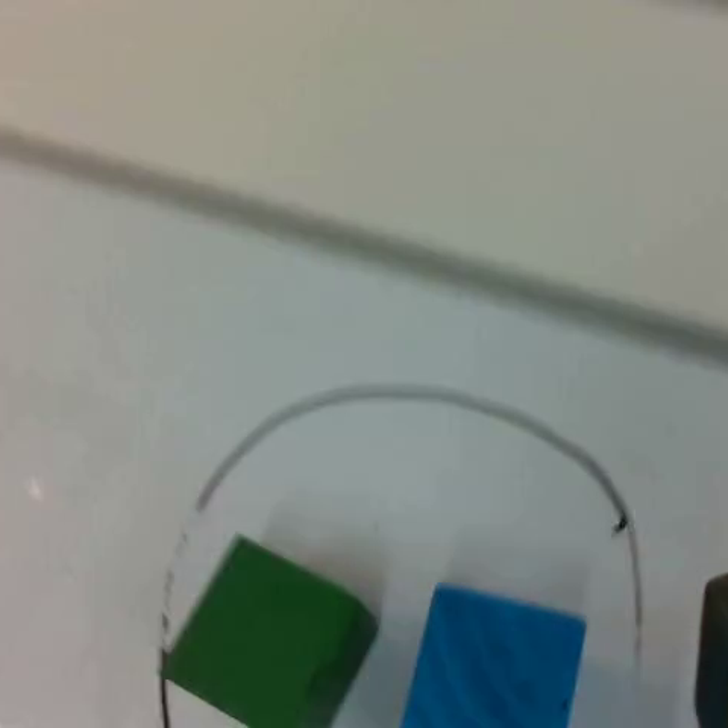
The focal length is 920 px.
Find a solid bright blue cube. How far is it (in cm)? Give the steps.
Position in the image: (499, 658)
Endpoints: (420, 654), (573, 690)
Span in the image = √((573 − 420)² + (690 − 654)²) = 157 px
Actual span ≈ 4.7 cm
Depth = focal length × actual span ÷ span in the image = 920 × 4.7 ÷ 157 = 27.5 cm
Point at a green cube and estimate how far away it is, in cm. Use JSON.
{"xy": [273, 643], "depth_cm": 29.4}
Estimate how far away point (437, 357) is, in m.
0.382
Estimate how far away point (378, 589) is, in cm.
34.9
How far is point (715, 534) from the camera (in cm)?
34.5
